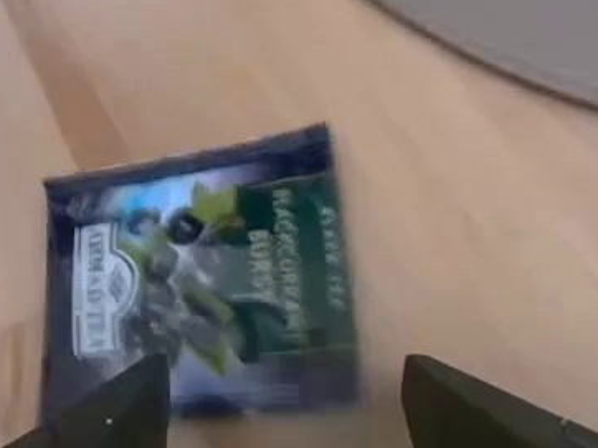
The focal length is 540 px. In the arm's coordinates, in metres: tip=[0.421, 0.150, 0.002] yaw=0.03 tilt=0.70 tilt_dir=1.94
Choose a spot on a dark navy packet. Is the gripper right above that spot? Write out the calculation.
Dark navy packet: at (197, 275)
Where the gripper would land: (302, 383)
Offset right in the image ≈ -0.024 m
Offset up in the image ≈ 0.026 m
Image right, in the arm's axes = (cos(yaw), sin(yaw)) = (cos(0.03), sin(0.03)) = (1.000, 0.030)
Image up, in the arm's axes = (-sin(yaw), cos(yaw)) = (-0.030, 1.000)
Move = offset right · image right + offset up · image up = -0.024 · (1.000, 0.030) + 0.026 · (-0.030, 1.000) = (-0.025, 0.025) m
Target = tip + move = (0.421, 0.150) + (-0.025, 0.025) = (0.396, 0.175) m
Distance to move = √((-0.025)² + 0.025²) = 0.035 m
Lined up (within 0.02 m)? 0.035 ≥ 0.02, so no
